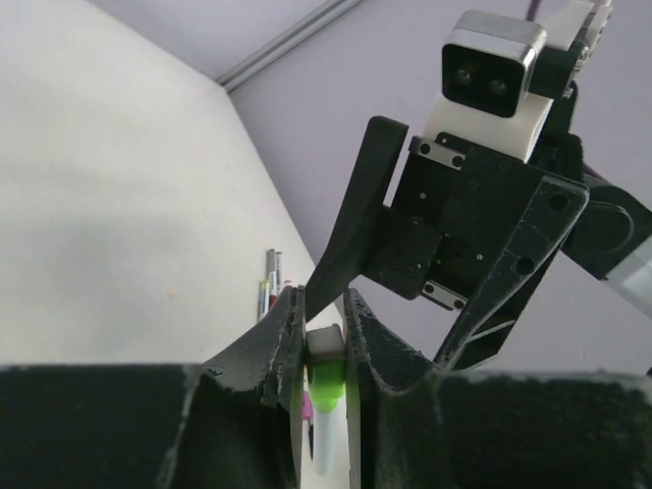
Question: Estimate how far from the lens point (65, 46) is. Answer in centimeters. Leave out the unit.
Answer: 38.9

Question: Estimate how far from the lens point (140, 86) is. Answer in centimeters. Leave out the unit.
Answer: 48.5

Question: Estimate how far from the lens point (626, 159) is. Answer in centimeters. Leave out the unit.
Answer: 62.6

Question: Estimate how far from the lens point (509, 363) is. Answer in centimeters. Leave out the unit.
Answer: 70.0

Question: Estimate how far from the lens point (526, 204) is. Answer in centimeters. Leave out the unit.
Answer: 20.3

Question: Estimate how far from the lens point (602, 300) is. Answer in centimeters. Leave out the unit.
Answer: 65.7

